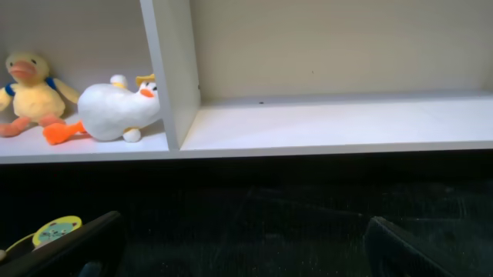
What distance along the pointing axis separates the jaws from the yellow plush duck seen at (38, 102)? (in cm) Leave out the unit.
28.6
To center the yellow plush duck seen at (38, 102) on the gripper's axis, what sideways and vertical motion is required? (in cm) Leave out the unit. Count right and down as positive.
-32.2, 5.6
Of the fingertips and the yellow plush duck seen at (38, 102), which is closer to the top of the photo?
the yellow plush duck seen at (38, 102)
